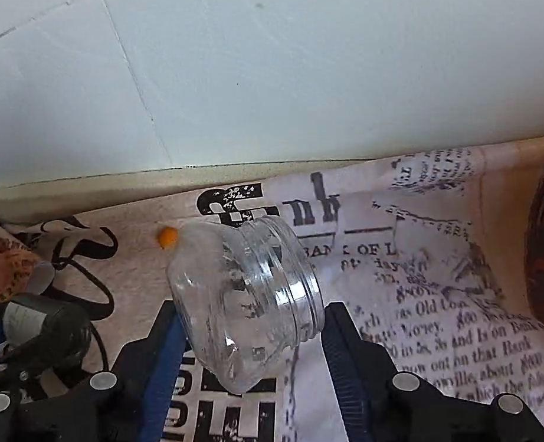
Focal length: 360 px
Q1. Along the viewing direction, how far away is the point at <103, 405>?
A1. 6.4 cm

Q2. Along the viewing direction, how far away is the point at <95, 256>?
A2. 25.9 cm

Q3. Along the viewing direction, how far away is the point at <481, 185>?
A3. 24.0 cm

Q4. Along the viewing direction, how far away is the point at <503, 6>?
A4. 15.6 cm

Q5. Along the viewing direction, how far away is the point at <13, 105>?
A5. 25.0 cm

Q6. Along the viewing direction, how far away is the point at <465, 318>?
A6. 19.3 cm

